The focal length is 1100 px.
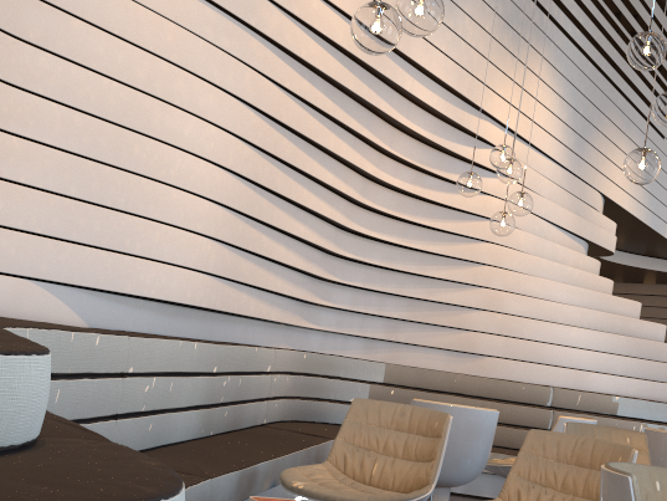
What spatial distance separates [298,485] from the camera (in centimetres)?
467

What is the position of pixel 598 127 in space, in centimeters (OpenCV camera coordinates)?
(256, -118, 1074)

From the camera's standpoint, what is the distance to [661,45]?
4.82 m

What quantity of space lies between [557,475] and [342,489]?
952mm

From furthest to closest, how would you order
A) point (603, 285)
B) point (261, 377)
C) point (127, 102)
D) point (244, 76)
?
1. point (603, 285)
2. point (261, 377)
3. point (244, 76)
4. point (127, 102)

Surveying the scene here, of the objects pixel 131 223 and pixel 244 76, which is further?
pixel 244 76

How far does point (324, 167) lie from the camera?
22.6ft

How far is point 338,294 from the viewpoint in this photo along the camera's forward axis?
8.16m

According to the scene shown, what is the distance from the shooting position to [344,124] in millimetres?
6910

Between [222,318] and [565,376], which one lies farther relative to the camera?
[565,376]

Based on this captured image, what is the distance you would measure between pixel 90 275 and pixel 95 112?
688 mm

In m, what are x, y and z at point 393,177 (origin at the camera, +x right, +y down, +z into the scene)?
(0.42, -0.51, 7.81)

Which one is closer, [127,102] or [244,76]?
[127,102]

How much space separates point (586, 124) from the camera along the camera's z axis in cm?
1044

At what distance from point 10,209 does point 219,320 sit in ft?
7.24

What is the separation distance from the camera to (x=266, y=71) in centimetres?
590

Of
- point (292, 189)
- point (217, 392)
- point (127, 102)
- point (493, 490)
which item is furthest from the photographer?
point (493, 490)

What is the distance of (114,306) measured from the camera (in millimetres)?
5054

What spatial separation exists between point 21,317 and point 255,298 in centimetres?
230

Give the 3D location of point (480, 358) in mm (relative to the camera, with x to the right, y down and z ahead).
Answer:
(1185, 874, 8800)

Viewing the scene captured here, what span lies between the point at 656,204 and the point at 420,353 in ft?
18.0

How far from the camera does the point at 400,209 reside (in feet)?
26.6

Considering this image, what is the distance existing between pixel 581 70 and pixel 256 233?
4987 mm
